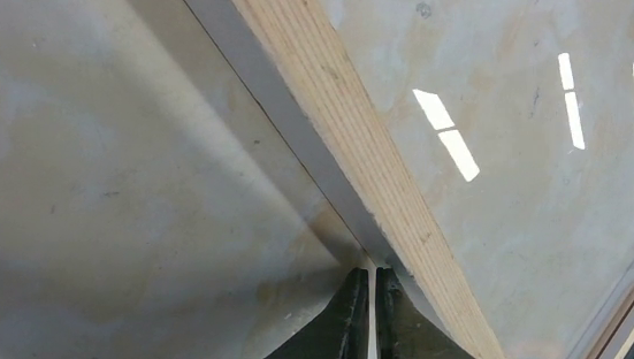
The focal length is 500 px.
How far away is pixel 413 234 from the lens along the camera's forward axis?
13.1cm

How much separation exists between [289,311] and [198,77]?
68 millimetres

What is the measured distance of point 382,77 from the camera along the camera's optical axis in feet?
0.44

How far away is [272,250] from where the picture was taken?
0.425 feet

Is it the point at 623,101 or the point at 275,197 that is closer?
the point at 275,197

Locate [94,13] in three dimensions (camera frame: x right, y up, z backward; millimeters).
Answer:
(-39, 29, -94)

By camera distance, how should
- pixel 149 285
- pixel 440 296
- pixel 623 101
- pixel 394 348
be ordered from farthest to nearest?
pixel 623 101
pixel 440 296
pixel 149 285
pixel 394 348

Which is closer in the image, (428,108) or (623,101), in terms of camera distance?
(428,108)

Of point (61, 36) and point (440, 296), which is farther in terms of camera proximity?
point (440, 296)

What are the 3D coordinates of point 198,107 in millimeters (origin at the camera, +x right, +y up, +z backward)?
(-25, 15, -109)

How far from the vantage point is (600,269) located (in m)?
0.26

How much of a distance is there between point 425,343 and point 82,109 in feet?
0.25

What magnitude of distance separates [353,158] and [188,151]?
3.6cm

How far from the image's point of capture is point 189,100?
0.11m

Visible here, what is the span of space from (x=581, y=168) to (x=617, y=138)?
0.103 ft

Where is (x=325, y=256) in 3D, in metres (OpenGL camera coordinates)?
(0.002, -0.022, -0.140)

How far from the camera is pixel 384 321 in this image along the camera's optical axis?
0.10 meters

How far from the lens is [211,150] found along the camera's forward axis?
0.11m

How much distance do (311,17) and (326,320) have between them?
5.8 cm

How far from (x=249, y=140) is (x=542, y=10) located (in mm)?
115

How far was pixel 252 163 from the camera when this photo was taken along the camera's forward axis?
0.12 m

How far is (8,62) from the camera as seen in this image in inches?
3.50

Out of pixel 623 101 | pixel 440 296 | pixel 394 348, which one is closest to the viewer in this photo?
pixel 394 348
